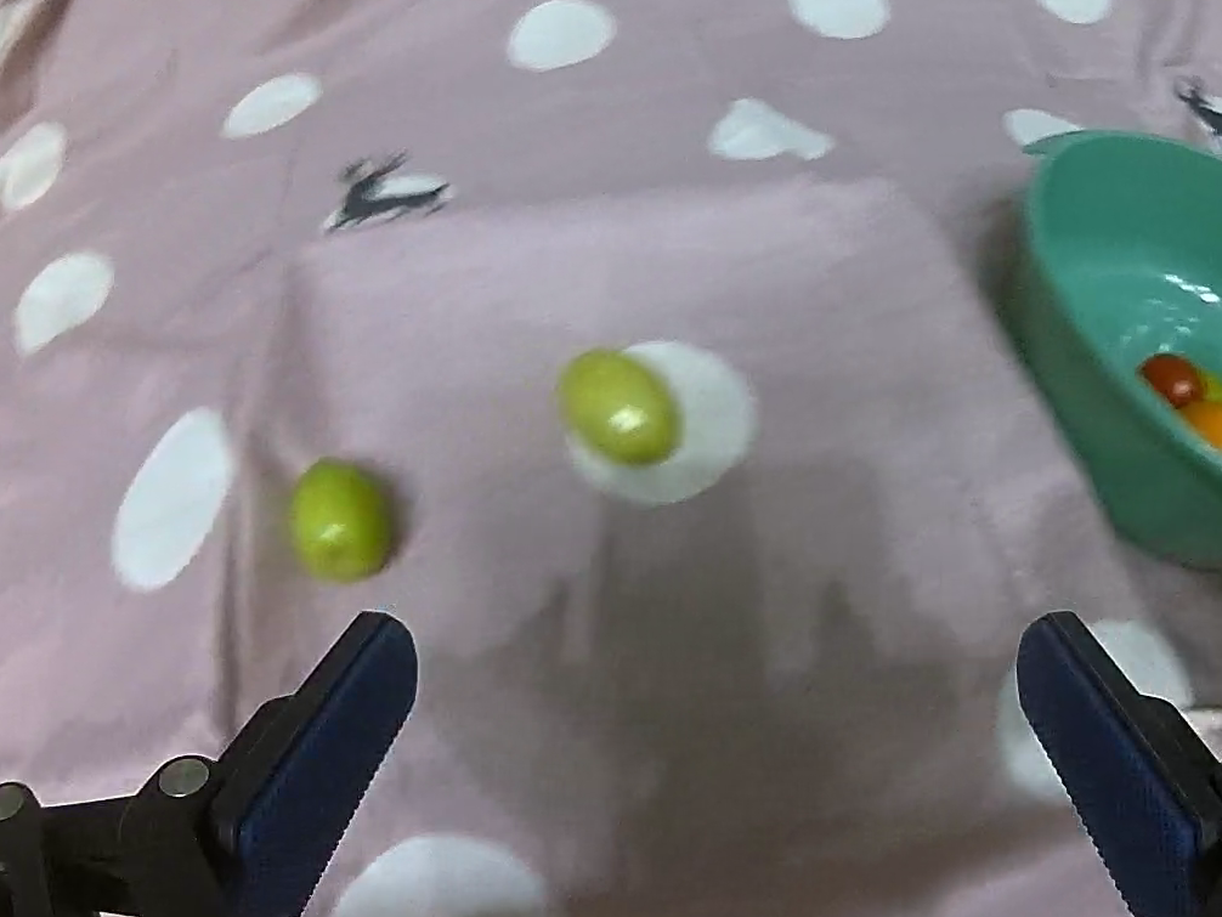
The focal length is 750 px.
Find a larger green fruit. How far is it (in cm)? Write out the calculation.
Location: (614, 407)
Edge pixels: (566, 365), (672, 453)
Size in pixels = √((672 - 566)² + (453 - 365)²) = 138 px
Real size ≈ 4.8 cm
Depth = focal length × real size / size in pixels = 750 × 4.8 / 138 = 26.1 cm
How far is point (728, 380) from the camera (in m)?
0.28
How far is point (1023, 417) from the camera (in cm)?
24.7
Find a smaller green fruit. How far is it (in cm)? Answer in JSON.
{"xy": [341, 516], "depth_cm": 21.1}
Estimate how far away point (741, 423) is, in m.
0.27
